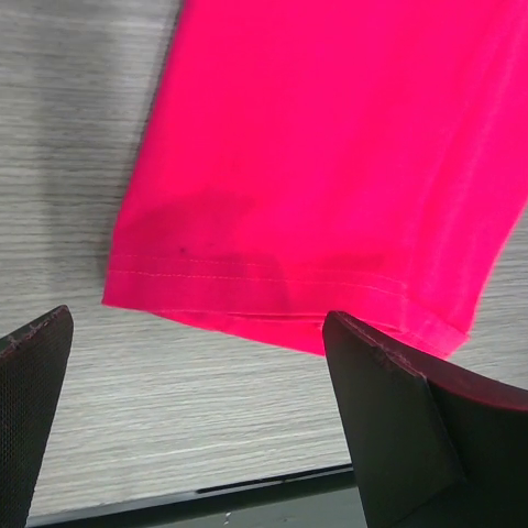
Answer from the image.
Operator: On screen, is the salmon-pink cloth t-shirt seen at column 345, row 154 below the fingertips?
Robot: No.
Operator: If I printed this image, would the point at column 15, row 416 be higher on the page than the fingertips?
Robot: No.
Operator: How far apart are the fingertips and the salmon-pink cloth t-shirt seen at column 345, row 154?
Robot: I'd put it at 99 mm.
